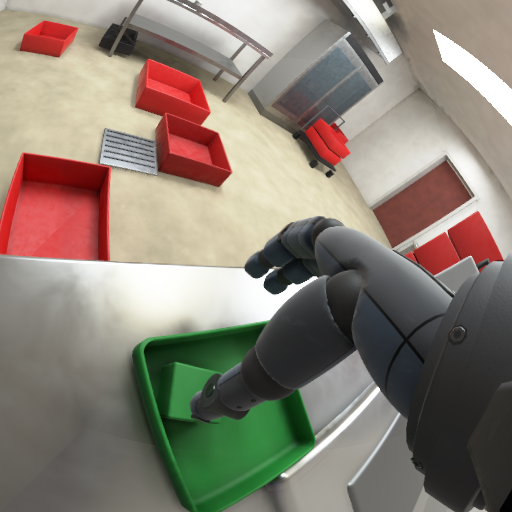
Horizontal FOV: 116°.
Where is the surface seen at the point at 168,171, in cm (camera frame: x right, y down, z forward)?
(-58.6, -56.6, 156.2)

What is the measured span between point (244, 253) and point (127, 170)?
94.7 centimetres

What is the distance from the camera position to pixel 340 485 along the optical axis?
173 millimetres

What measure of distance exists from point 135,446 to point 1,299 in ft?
0.42

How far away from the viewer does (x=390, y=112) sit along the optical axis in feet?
16.20

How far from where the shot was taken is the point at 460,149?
3800 mm

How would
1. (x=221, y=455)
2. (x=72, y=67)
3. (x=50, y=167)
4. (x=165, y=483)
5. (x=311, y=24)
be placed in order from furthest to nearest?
(x=311, y=24) → (x=72, y=67) → (x=50, y=167) → (x=221, y=455) → (x=165, y=483)

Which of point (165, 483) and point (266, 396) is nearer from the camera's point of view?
point (266, 396)

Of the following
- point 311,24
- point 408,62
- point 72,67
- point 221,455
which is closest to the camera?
point 221,455

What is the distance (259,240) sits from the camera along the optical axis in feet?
6.26

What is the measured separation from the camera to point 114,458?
0.343 feet

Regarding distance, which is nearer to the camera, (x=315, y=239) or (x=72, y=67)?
(x=315, y=239)

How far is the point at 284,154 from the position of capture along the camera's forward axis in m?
3.27

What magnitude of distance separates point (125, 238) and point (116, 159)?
1.827ft

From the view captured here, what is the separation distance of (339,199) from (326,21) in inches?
119.87

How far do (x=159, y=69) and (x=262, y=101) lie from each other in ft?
6.58

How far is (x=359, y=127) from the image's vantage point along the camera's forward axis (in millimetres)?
5384

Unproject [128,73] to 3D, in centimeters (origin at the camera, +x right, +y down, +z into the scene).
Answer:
(-127.9, -183.1, 184.7)

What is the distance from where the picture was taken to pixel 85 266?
6.18 inches

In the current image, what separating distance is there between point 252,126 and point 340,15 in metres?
2.68

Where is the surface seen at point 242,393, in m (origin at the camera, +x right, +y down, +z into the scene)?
(-0.005, 0.052, 0.085)

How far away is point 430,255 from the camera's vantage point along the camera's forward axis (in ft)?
3.75
